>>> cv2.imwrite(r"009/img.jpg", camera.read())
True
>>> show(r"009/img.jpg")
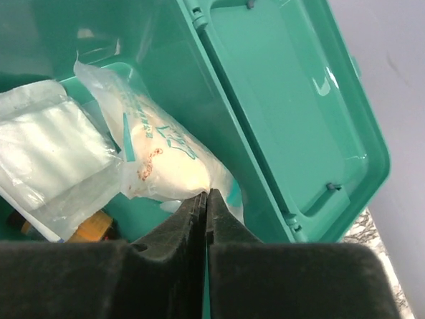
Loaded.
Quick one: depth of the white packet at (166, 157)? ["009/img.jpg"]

Approximately 127 millimetres.

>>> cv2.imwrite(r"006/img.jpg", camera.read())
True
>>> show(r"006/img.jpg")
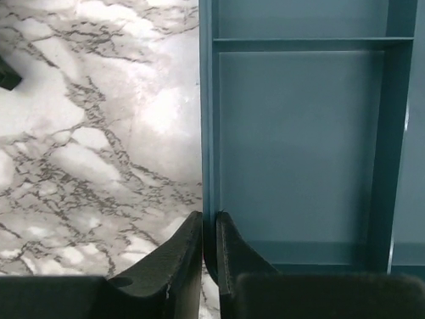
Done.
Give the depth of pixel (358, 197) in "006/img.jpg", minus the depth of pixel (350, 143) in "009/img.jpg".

-122 millimetres.

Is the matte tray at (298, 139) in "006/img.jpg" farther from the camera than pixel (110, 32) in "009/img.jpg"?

No.

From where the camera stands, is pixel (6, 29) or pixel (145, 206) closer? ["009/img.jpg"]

Pixel (6, 29).

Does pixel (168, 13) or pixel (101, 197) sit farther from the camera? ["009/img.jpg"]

Pixel (101, 197).

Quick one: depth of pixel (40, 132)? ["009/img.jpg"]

Approximately 195 millimetres.

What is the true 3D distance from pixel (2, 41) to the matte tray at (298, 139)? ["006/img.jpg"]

Approximately 144 millimetres.

